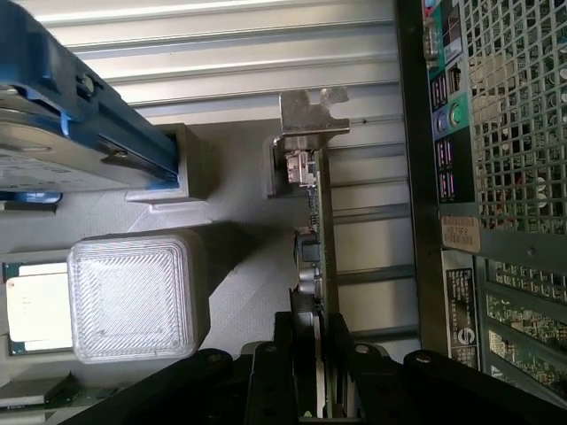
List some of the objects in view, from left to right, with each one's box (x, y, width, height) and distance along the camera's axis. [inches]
1. blue hard drive caddy: [0, 0, 178, 202], 3.5 in
2. clear plastic box: [67, 229, 143, 135], 3.0 in

